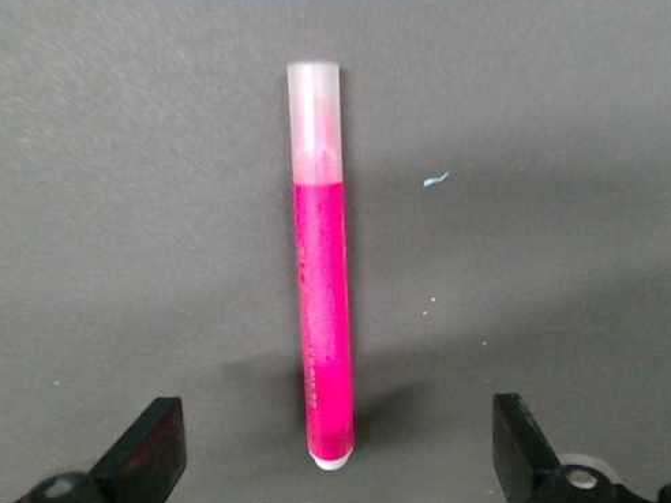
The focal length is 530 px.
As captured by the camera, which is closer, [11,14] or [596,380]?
[11,14]

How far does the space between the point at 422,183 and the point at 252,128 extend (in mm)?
58

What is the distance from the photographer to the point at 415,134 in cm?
17.0

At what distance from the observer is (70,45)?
0.545 feet

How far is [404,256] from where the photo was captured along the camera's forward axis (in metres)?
0.180

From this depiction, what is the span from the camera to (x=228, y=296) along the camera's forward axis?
184mm

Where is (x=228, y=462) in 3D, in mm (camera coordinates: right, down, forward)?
(-39, 77, 199)

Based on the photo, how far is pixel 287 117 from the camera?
170mm

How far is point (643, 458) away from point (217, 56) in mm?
211

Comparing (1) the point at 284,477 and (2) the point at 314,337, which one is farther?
(1) the point at 284,477

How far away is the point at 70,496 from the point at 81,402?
0.310 ft

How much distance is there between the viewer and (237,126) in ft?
0.560

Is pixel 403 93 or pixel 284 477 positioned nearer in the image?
pixel 403 93

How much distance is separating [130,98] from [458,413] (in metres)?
0.156

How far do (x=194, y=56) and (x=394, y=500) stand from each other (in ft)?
0.566

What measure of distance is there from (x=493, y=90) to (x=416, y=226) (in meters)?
0.051

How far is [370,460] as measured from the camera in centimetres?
19.8

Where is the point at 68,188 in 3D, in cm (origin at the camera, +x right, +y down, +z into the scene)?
(-8.6, -2.1, 17.7)

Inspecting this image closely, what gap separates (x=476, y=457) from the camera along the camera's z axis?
196mm

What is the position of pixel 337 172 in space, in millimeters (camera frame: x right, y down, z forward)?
(1, -25, 166)

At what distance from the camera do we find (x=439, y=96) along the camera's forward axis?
167mm
